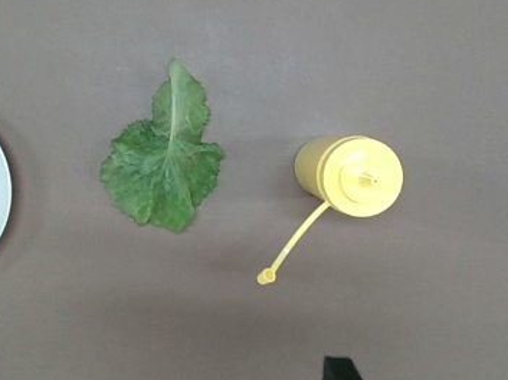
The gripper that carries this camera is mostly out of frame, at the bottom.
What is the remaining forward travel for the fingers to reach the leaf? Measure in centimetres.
41.9

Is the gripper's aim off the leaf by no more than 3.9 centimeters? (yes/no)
yes

